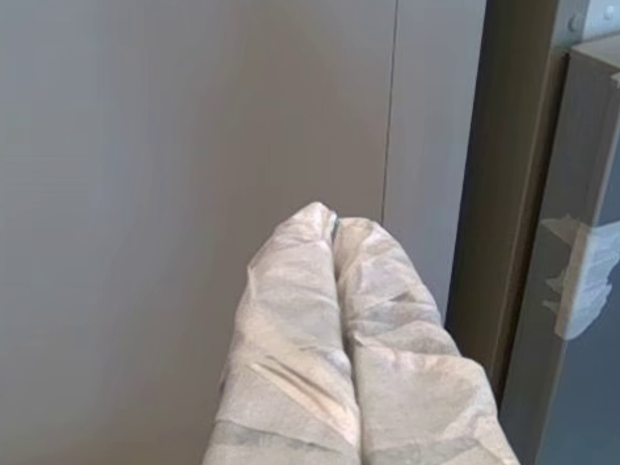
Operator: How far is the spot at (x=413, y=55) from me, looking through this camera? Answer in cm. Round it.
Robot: Approximately 54 cm.
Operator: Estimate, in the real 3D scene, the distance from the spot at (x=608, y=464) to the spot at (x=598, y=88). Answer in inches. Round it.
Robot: I get 15 in.
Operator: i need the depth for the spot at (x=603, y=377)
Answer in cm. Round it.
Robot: 68 cm or so.
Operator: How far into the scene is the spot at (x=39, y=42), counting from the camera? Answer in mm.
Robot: About 415 mm.
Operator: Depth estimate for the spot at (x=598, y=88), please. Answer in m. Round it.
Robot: That's 0.54 m.
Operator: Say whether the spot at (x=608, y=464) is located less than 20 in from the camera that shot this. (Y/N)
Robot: N
